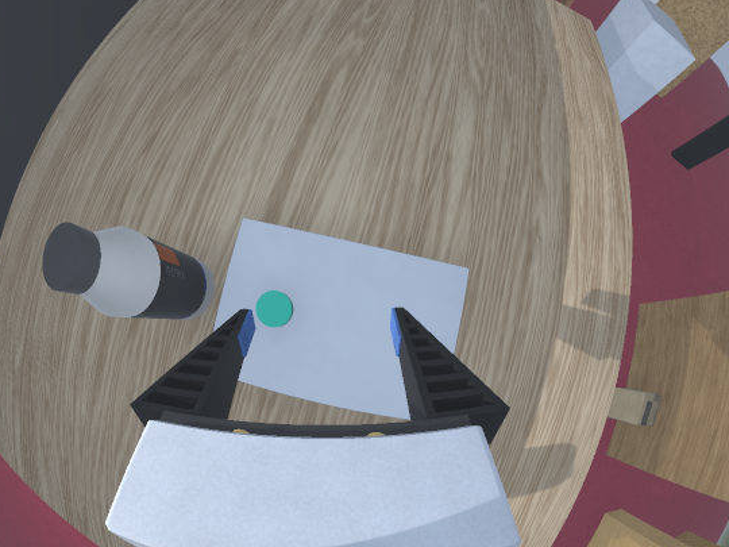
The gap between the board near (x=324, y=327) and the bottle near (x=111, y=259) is 1.3 centimetres.
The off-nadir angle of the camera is 9 degrees.
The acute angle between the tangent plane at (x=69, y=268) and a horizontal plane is 1 degree.
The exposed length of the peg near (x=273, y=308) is 0.7 centimetres.
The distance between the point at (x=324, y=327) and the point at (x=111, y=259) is 13.4 centimetres.
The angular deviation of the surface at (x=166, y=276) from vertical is 0 degrees.
